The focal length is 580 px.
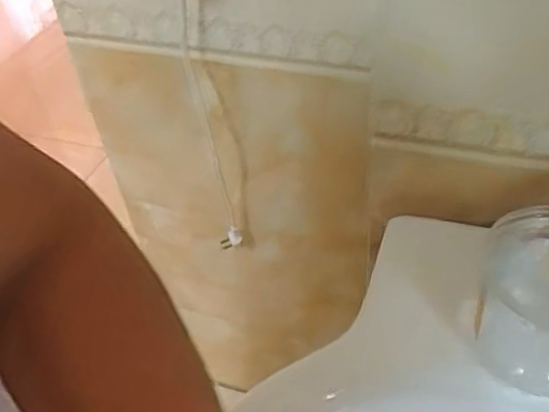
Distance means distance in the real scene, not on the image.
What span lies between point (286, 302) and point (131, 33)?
21.72 inches

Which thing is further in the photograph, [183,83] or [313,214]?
[313,214]

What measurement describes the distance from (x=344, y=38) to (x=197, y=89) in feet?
0.717

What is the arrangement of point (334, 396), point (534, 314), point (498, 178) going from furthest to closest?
point (498, 178)
point (334, 396)
point (534, 314)

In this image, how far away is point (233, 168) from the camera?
87.2 centimetres

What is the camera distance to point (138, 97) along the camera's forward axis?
0.837 m

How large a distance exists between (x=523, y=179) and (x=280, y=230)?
446 mm

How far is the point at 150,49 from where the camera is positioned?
2.502 feet

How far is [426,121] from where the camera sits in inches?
22.06

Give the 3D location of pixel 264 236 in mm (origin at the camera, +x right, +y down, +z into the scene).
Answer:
(-16, 49, 955)

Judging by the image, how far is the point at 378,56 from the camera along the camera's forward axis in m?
0.668

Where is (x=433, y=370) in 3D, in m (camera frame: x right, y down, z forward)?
(0.129, 0.133, 0.469)

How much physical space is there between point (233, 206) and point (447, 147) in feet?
1.408

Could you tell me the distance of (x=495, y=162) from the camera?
563 millimetres

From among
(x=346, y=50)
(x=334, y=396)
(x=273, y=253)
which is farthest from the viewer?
(x=273, y=253)

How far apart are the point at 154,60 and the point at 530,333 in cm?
56.4

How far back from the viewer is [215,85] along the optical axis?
0.761m

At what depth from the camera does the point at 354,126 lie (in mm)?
742

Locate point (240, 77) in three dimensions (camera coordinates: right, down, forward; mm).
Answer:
(-42, -163, 733)

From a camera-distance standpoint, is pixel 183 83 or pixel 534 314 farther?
pixel 183 83

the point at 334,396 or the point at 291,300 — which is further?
the point at 291,300

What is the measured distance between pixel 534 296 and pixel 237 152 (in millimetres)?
528

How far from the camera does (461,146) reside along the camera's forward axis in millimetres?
566
